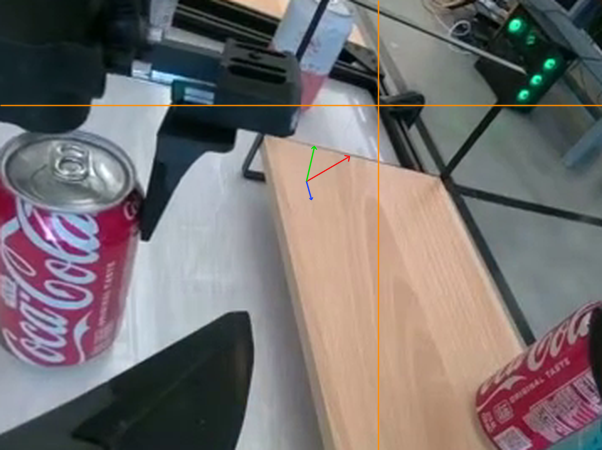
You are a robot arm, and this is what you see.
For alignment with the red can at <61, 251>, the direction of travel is left.
